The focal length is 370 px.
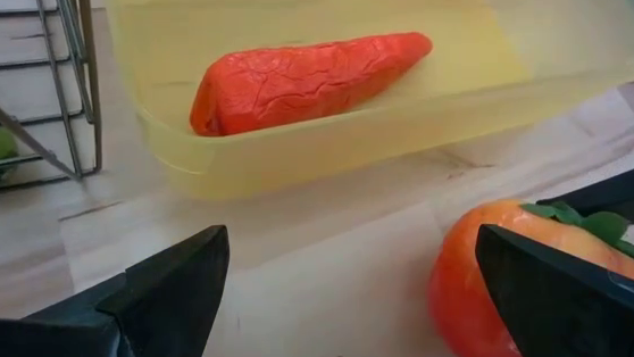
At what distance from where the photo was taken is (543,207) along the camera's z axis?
0.134m

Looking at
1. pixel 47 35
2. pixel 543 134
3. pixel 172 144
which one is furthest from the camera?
pixel 543 134

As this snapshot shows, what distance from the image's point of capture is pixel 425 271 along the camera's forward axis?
0.169 m

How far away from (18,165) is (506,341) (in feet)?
0.575

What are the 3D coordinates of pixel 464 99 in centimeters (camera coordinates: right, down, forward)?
(5.4, -2.9, 13.5)

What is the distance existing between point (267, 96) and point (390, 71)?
0.244ft

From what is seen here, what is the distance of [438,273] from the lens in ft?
0.446

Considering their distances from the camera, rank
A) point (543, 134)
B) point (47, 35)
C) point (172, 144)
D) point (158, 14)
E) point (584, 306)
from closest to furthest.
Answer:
point (584, 306) → point (172, 144) → point (47, 35) → point (158, 14) → point (543, 134)

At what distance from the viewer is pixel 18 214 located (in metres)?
0.127

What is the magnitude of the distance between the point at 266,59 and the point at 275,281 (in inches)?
3.40

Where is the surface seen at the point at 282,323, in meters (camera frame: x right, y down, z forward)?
(-0.013, 0.056, 0.141)

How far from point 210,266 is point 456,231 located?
0.094 m

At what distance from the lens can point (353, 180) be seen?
0.175m

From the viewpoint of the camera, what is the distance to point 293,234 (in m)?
0.156

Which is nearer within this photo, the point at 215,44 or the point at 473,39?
the point at 215,44

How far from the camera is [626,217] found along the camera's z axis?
0.125 m

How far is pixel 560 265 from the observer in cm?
7.6

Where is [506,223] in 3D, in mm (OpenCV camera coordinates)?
(67, 16, 129)

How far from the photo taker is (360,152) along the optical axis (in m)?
0.163

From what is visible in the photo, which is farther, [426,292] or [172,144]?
[426,292]

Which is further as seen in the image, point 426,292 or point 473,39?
point 473,39

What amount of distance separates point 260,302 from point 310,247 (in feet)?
0.100

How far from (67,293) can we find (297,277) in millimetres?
80
